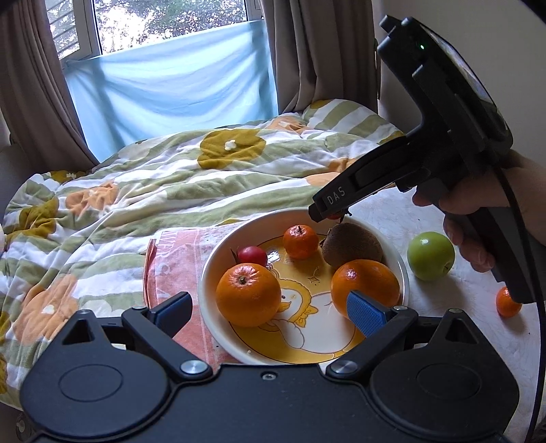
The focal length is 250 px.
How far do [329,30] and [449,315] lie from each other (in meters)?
1.367

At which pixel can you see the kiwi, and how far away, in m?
(351, 247), 0.237 m

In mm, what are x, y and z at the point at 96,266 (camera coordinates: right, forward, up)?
(-489, 597, -86)

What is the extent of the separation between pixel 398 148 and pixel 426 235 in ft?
0.522

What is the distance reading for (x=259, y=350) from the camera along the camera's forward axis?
203mm

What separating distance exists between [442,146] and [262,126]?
115.8 centimetres

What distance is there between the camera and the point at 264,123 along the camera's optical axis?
1.179m

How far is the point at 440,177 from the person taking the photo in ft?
0.412

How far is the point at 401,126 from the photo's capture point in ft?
3.930

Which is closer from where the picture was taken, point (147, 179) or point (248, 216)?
point (248, 216)

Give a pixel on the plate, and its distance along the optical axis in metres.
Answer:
(212,273), 0.246 metres

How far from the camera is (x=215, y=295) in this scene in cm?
21.6

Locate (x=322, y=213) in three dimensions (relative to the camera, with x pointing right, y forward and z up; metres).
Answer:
(0.038, 0.177, 0.016)

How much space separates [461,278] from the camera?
0.235 metres

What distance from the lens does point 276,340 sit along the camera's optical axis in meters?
0.213

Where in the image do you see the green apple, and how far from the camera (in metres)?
[430,256], 0.218 metres

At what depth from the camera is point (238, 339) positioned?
0.679 ft

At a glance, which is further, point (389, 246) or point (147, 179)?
point (147, 179)

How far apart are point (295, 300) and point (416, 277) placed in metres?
0.140

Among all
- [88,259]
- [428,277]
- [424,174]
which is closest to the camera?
[424,174]
